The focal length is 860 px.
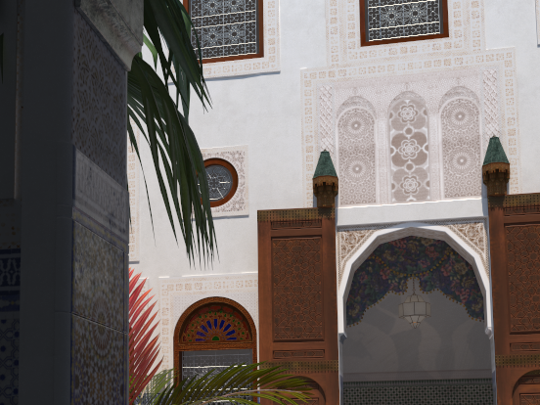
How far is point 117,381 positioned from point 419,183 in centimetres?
503

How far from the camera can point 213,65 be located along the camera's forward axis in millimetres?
6946

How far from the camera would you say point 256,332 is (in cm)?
631

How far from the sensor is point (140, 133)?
6.91 metres

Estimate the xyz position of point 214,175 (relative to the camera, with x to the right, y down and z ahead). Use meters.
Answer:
(-0.58, -0.27, 9.19)

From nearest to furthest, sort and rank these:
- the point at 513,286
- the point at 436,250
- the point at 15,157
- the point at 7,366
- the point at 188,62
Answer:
the point at 7,366, the point at 15,157, the point at 188,62, the point at 513,286, the point at 436,250

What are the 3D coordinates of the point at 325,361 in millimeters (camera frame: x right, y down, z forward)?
(400, 1137, 6089)

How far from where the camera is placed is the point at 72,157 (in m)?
1.47

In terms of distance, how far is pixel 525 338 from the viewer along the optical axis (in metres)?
5.91

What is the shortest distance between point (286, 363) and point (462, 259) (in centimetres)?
155

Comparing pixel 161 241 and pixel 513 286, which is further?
pixel 161 241

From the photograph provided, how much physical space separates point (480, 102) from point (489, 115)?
0.12 m

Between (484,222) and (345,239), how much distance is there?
989 mm

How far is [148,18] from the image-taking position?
216cm

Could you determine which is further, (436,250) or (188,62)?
(436,250)

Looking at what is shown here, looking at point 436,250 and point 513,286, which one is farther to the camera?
point 436,250

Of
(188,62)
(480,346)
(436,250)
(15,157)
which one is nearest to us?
(15,157)

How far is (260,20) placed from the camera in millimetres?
6984

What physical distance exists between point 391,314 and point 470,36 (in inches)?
116

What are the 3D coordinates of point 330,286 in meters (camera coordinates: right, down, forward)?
(0.44, 0.61, 6.24)

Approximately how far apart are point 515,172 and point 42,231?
5.32 m

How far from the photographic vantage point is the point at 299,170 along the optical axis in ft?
21.6

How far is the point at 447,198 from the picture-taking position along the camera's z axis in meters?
6.34
